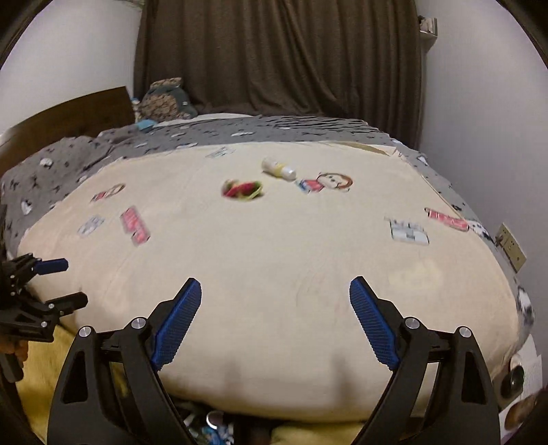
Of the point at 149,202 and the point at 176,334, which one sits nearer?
the point at 176,334

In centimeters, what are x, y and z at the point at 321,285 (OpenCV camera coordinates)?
(5.0, 6.4, 21.3)

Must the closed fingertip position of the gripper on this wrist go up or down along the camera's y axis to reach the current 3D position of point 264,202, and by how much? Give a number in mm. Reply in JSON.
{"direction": "up", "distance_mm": 75}

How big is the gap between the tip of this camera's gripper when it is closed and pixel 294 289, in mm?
91

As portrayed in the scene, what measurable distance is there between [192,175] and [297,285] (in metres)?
0.39

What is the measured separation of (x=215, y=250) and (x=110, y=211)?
1.028 ft

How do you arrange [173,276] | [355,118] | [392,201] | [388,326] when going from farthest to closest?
[355,118] → [392,201] → [173,276] → [388,326]

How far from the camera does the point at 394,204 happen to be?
13.28 inches

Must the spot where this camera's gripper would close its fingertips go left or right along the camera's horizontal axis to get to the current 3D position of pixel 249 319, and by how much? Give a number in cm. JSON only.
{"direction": "left", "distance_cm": 2.4}

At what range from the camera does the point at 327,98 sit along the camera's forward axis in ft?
4.29

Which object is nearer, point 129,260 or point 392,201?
point 129,260

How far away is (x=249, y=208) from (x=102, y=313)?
0.914ft

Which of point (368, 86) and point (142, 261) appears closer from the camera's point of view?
point (142, 261)

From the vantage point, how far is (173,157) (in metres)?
0.63

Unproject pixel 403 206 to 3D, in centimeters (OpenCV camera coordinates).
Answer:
(23.7, -3.3, 33.1)

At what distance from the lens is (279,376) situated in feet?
0.49

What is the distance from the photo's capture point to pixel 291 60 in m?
1.20

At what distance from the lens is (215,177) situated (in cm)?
45.6

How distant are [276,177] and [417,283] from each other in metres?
0.34

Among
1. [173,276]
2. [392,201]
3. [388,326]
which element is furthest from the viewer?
[392,201]

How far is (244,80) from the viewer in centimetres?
136.1

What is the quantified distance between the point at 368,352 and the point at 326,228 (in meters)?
0.18

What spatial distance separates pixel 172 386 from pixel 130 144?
1252 mm

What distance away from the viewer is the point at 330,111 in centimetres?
139.5

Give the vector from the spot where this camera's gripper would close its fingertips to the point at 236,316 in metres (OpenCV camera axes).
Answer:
(-0.038, 0.053, 0.062)

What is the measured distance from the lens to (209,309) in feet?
0.65

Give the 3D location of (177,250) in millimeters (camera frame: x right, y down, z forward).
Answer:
(-131, 36, 268)
